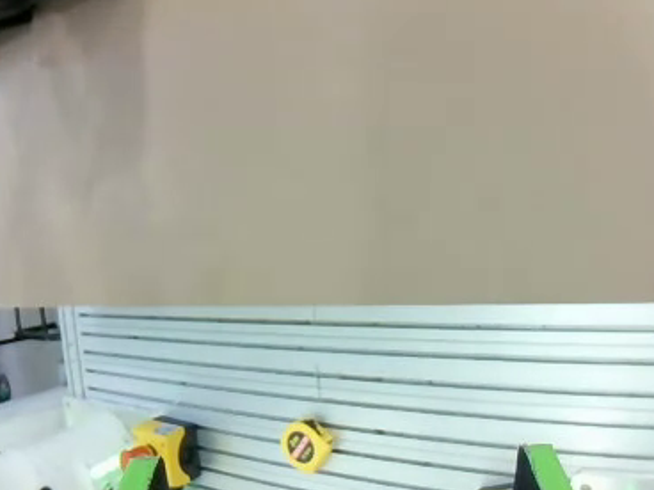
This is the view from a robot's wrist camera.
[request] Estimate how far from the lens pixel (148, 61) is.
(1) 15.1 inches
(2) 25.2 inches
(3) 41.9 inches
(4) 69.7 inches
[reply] (2)
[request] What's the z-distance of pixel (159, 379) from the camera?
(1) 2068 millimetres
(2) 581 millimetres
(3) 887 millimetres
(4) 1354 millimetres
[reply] (3)
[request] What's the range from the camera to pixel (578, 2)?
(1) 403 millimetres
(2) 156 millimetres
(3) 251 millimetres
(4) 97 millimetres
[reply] (1)
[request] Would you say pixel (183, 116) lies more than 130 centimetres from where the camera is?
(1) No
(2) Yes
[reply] (1)
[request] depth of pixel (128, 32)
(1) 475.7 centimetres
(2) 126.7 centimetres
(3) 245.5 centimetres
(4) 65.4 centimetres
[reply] (4)
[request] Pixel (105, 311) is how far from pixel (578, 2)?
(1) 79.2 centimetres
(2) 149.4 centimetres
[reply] (1)
